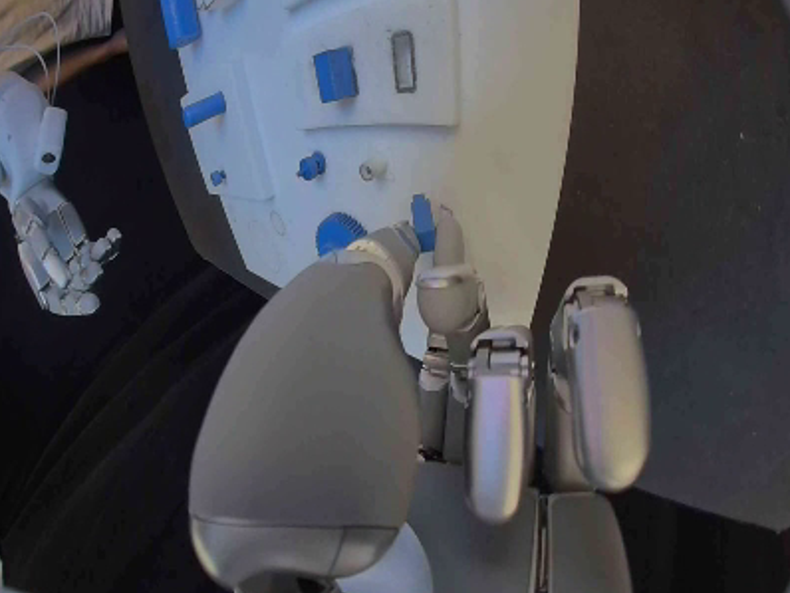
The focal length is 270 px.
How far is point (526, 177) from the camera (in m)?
0.116
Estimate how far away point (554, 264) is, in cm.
13.1
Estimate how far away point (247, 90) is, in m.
0.183
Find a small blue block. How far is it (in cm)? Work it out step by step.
Location: (336, 74)
Edges: (330, 50), (340, 98)
Size in pixels = √((340 - 330)² + (98 - 50)²) = 49 px
Real size ≈ 2.1 cm
Distance from the camera = focal length × real size / size in pixels = 270 × 2.1 / 49 = 11.6 cm
